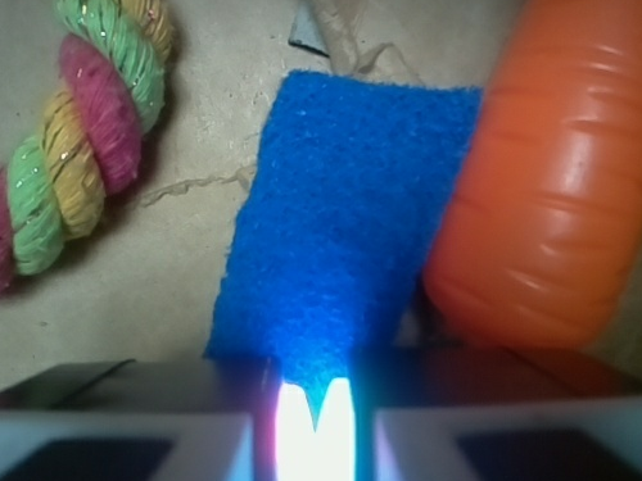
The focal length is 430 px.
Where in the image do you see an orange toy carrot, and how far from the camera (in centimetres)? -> (575, 153), 5.8 centimetres
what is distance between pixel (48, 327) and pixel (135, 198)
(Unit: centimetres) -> 3.1
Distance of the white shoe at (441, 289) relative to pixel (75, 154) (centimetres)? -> not in view
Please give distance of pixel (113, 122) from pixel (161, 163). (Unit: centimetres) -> 1.5
